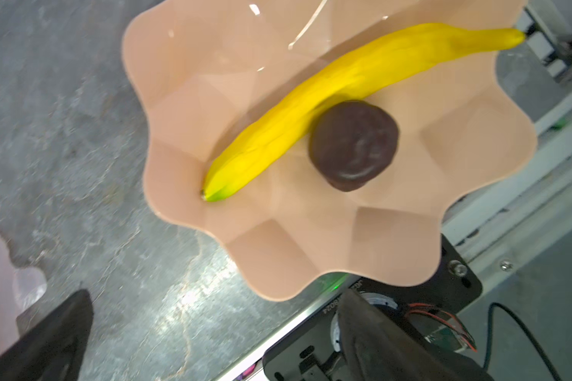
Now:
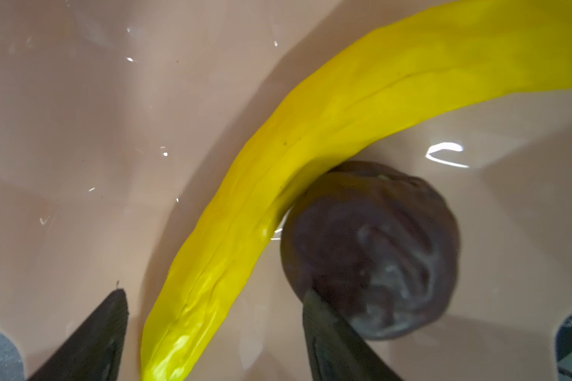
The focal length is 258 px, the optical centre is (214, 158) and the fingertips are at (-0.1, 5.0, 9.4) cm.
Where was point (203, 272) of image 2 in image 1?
[264, 132]
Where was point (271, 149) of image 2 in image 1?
[319, 80]
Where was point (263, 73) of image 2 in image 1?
[320, 53]
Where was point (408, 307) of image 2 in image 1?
[368, 161]
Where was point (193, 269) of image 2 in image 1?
[259, 129]
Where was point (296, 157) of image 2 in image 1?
[331, 86]
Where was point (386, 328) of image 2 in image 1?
[356, 173]
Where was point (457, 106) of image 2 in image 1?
[413, 72]
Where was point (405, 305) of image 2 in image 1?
[367, 160]
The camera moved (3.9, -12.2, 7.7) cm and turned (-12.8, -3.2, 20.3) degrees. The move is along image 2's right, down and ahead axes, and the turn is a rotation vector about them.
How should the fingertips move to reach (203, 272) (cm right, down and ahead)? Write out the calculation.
Match in image 1: (264, 132)
Lens distortion: small
With the camera's turn undone = (264, 132) rotated by (12.8, 3.2, -20.3) degrees = (259, 52)
Shift in y = 52 − 272 = -220 px
Pixels from centre = 52 − 158 = -106 px
Depth = (focal length × move down − pixels from centre × move ahead) ÷ shift = (258 × (-12.2) − (-106) × 7.7) ÷ (-220) = (-3147.6 − (-816.2)) ÷ (-220) = -2331.4 ÷ (-220) = 10.6 cm
Right of the camera ≈ -0.4 cm
Down from the camera ≈ 4.4 cm
Offset = (right, down, depth) − fingertips = (-0.4, 4.4, 10.6) − (-0.1, 5.0, 9.4) = (-0.3, -0.6, 1.2) cm
Between the fingers? maybe
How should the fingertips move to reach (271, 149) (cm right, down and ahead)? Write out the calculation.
Match in image 1: (319, 80)
Lens distortion: small
With the camera's turn undone = (319, 80) rotated by (12.8, 3.2, -20.3) degrees = (300, -31)
Shift in y = -31 − 149 = -180 px
Pixels from centre = -31 − 158 = -189 px
Depth = (focal length × move down − pixels from centre × move ahead) ÷ shift = (258 × (-12.2) − (-189) × 7.7) ÷ (-180) = (-3147.6 − (-1455.3)) ÷ (-180) = -1692.3 ÷ (-180) = 9.4 cm
Right of the camera = (x − centre x) × depth ÷ focal length = (271 − 214) × 9.4 ÷ 258 = 2.1 cm
Down from the camera = (y − centre y) × depth ÷ focal length = (149 − 158) × 9.4 ÷ 258 = -0.3 cm
Offset = (right, down, depth) − fingertips = (2.1, -0.3, 9.4) − (-0.1, 5.0, 9.4) = (2.2, -5.3, 0.0) cm
Between the fingers? no
